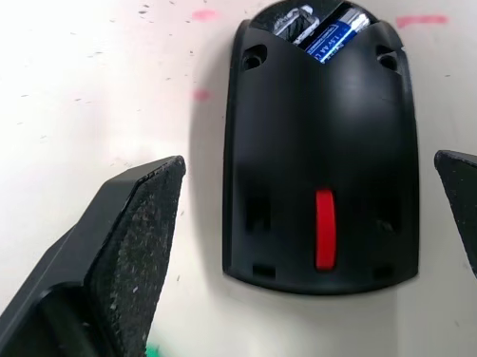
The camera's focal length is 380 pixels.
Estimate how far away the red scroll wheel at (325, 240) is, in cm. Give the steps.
Real size ≈ 2.1 cm
Edge pixels: (325, 189), (325, 270)
Size in the image = 270 - 189 = 81 px
Depth = focal length × real size / size in the image = 380 × 2.1 / 81 = 9.9 cm
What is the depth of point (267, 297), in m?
0.111
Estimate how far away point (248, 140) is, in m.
0.108
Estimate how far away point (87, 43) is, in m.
0.143
